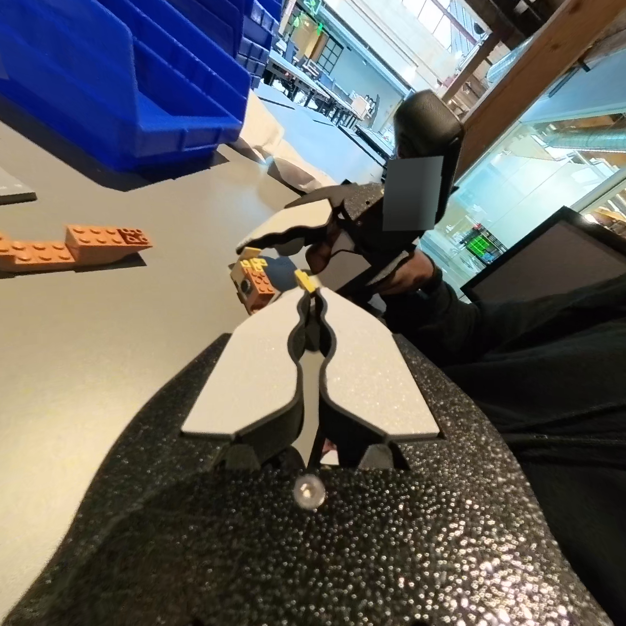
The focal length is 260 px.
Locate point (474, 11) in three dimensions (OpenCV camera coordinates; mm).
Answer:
(2439, -4565, 3973)

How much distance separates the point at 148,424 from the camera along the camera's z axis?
0.212ft

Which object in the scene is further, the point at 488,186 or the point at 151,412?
the point at 488,186

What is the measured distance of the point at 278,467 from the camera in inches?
6.04

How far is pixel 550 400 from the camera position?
0.230 metres

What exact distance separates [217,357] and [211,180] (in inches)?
12.13

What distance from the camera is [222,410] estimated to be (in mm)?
68

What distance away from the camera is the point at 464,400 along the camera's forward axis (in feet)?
0.234

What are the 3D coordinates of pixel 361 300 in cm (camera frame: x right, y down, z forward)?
(5.4, -1.4, 29.2)

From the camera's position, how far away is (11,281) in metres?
0.135

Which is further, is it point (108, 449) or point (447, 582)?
point (108, 449)

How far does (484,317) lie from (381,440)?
1.321ft

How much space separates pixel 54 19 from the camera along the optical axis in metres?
0.169

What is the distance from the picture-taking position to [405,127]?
0.521 feet

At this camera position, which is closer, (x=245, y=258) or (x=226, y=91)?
(x=245, y=258)

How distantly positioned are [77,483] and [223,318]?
4.61 inches

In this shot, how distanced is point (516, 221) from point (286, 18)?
5.578 meters

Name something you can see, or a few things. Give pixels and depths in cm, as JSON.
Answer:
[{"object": "wooden beam", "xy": [528, 78], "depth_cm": 114.6}, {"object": "dark sleeve", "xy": [508, 338], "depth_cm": 34.8}, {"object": "plate", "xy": [305, 281], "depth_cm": 14.1}]
